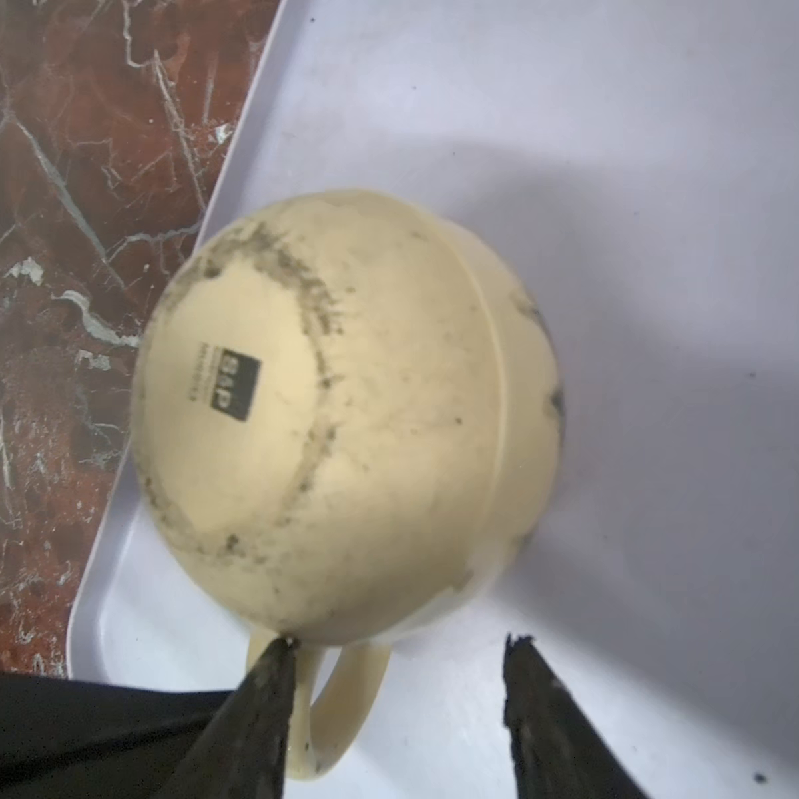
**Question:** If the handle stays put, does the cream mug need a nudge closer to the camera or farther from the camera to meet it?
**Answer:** Farther

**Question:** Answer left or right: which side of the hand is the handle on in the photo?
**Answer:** Left

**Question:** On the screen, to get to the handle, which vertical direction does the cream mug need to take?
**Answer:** Down

